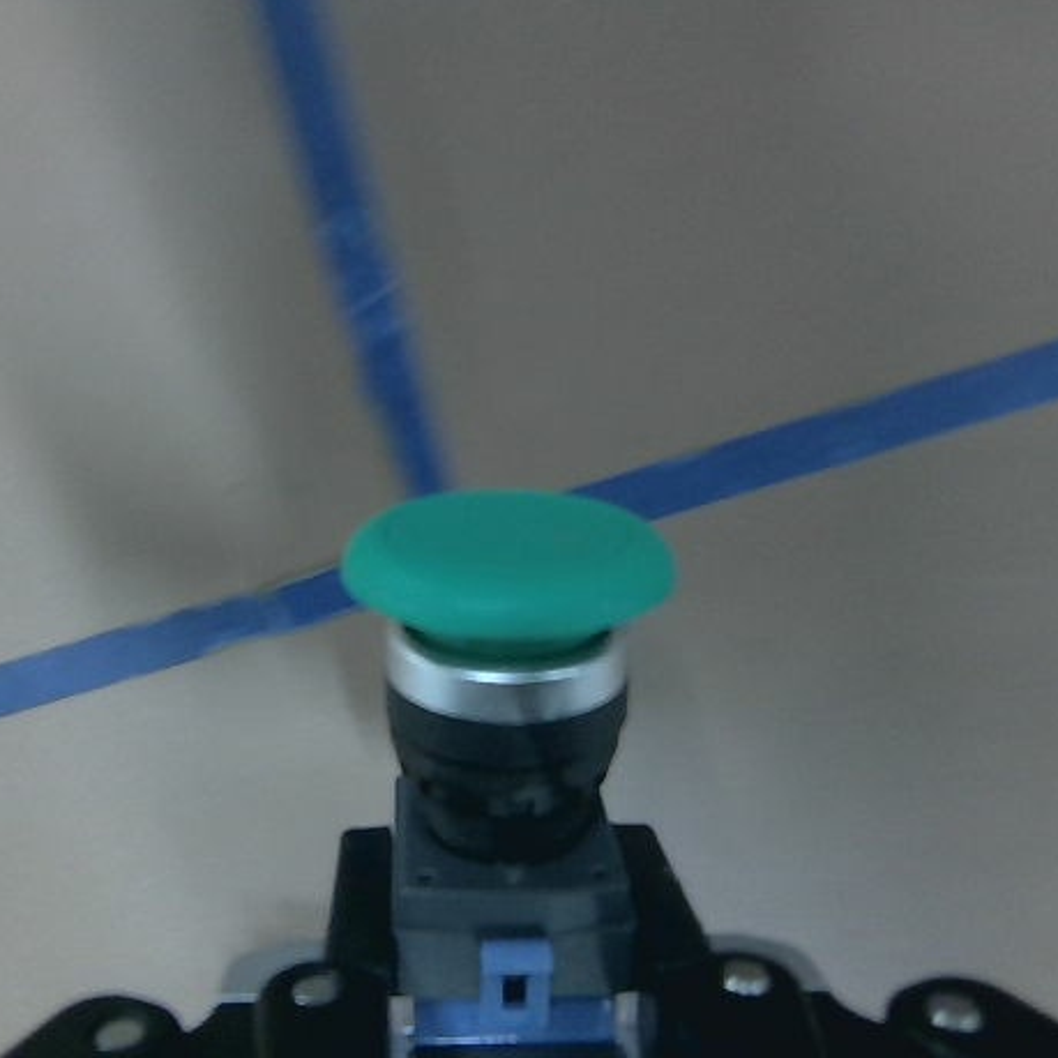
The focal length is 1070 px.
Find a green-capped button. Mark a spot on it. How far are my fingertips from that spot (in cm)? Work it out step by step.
Where the fingertips would meet: pixel (495, 892), depth ≈ 16.0 cm
Green-capped button: pixel (508, 572), depth ≈ 13.4 cm
Ahead = object depth − fingertip depth = 13.4 − 16.0 = -2.6 cm
Right of the fingertips ≈ 0.0 cm
Down from the fingertips ≈ -4.9 cm
Total distance = √(ahead² + right² + down²) = √((-2.6)² + 0.0² + (-4.9)²) = 5.5 cm
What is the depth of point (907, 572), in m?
0.198
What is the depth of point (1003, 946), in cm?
21.8
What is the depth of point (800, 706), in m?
0.205
